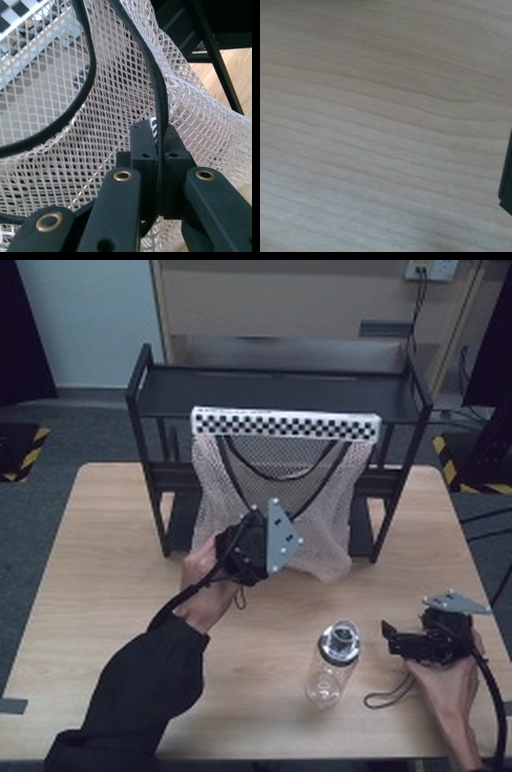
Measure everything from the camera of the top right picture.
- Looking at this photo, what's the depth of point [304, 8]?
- The depth is 0.19 m.
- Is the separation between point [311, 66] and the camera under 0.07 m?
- No.
